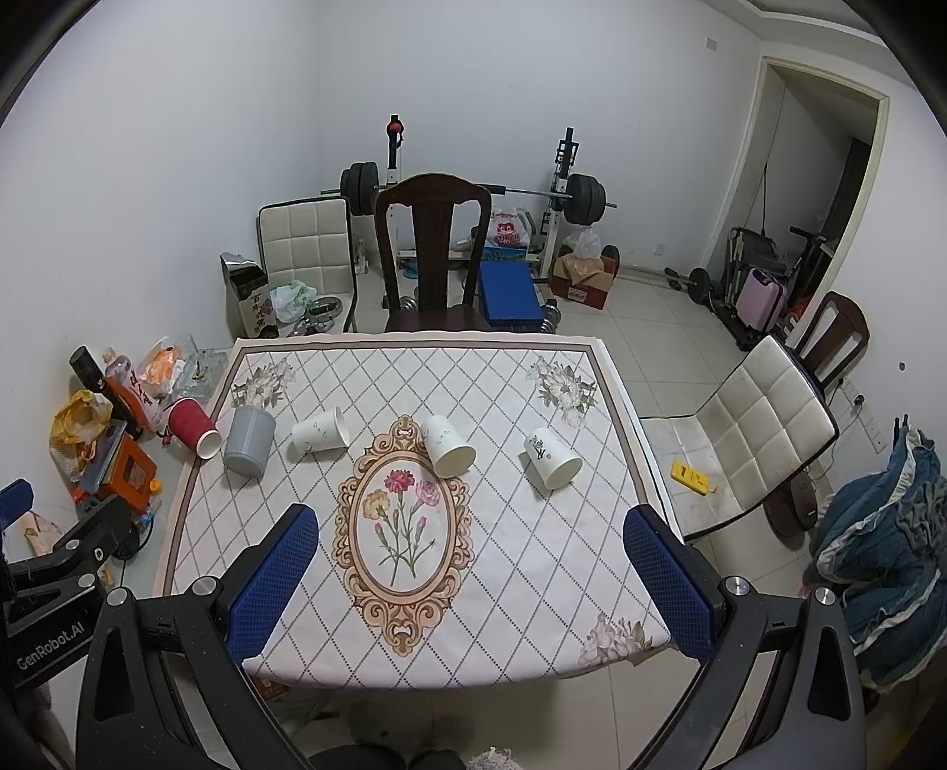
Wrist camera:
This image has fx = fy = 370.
> With the camera looking straight north, which compass direction, east or west, leads from the white paper cup @ (451, 455) toward the grey cup @ (248, 448)?
West
> Suppose the grey cup @ (248, 448) gets nudged to the right in the picture; would it end up more centred?
Yes
